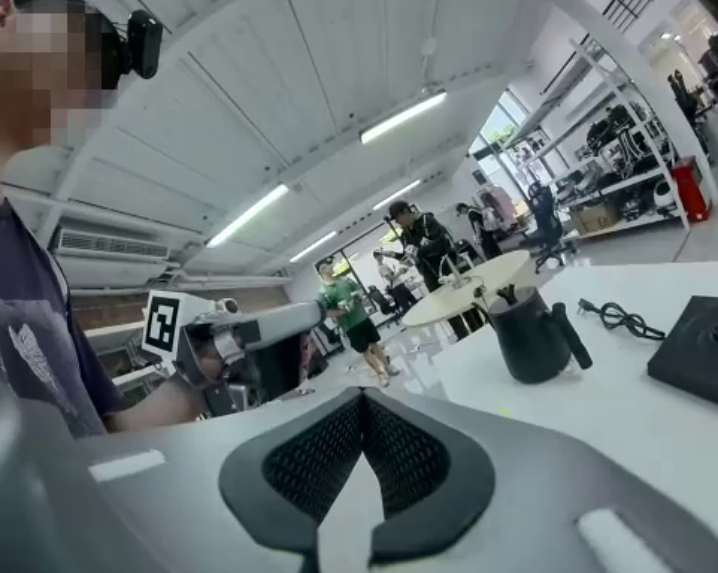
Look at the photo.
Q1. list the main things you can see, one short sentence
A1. I can see a kettle, a coiled cable, white tables, several people, shelving, an office chair and ceiling lights.

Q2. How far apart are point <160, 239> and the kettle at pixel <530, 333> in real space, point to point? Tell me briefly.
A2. roughly 3.39 m

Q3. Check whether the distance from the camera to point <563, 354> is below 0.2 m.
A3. no

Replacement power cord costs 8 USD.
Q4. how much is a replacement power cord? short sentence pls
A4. A replacement power cord costs 8 USD.

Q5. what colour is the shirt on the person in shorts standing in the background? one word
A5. Green

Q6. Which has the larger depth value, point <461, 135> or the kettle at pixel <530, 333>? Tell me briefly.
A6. Farther: point <461, 135>

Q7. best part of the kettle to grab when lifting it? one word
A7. Handle

